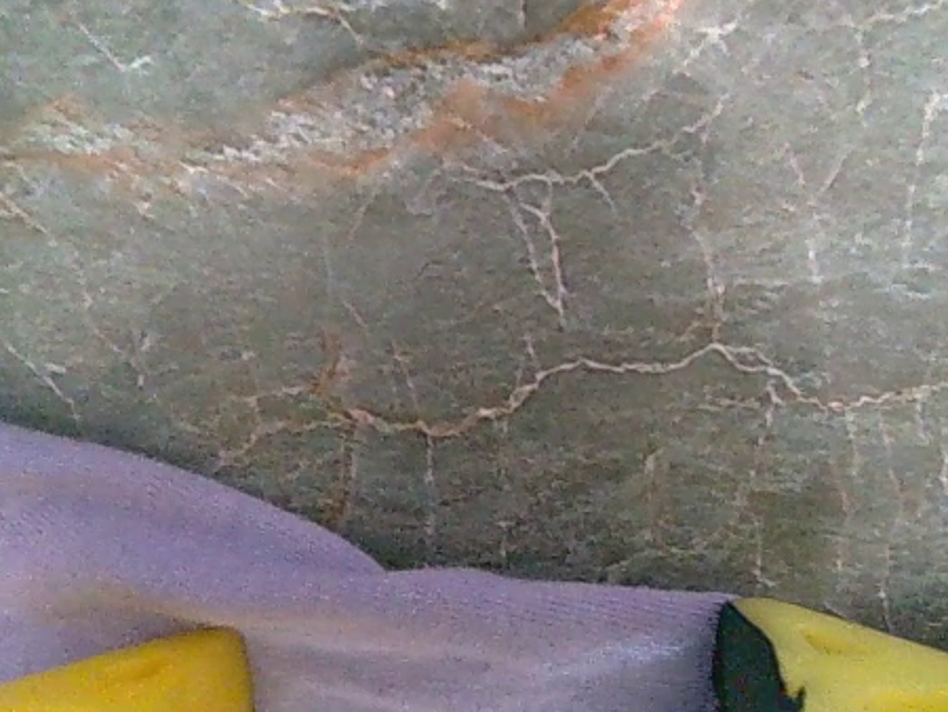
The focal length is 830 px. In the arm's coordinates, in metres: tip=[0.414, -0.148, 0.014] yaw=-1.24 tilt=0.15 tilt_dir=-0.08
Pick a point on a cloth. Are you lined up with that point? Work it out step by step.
Cloth: pixel (468, 704)
Where the gripper would land: (476, 643)
Error right in the picture ≈ -0.001 m
Error up in the picture ≈ -0.006 m
Picture right, in the arm's axes = (cos(yaw), sin(yaw)) = (cos(-1.24), sin(-1.24)) = (0.325, -0.946)
Picture up, in the arm's axes = (-sin(yaw), cos(yaw)) = (0.946, 0.325)
Move = error right × picture right + error up × picture up = -0.001 × (0.325, -0.946) + (-0.006) × (0.946, 0.325) = (-0.006, -0.001) m
Goal = tip + move = (0.414, -0.148) + (-0.006, -0.001) = (0.408, -0.149) m
Distance to move = √((-0.006)² + (-0.001)²) = 0.006 m
Lined up (within 0.02 m)? 0.006 < 0.02, so yes
